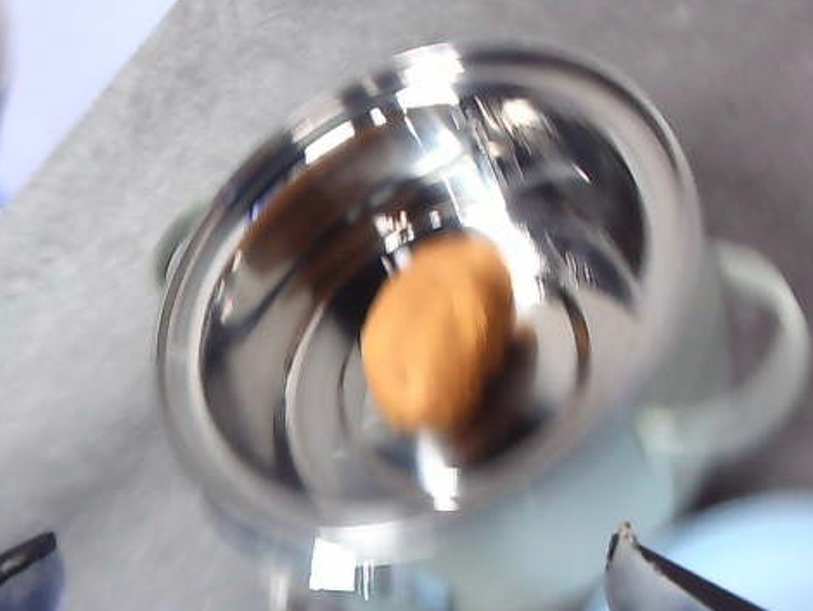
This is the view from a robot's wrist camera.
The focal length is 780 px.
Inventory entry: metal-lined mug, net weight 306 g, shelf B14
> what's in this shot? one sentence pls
A slightly blurry view down into a pale green mug with a shiny metal interior, holding an orange-brown potato-like object, on a grey surface.
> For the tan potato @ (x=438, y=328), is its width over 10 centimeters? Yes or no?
No
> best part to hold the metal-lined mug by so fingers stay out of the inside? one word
Handle
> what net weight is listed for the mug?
The listed net weight is 306 g.
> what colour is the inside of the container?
shiny silver
